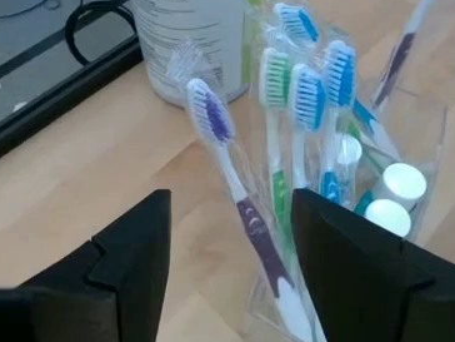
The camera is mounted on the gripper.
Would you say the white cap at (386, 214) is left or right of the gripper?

Going by the photo, right.

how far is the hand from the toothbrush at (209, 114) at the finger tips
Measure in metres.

About 0.067 metres.

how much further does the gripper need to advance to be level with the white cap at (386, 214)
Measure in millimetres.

Roughly 84 millimetres ahead of the tips.

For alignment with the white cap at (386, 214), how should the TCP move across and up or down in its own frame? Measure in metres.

It's 0.090 metres right and 0.056 metres down in the gripper's frame.

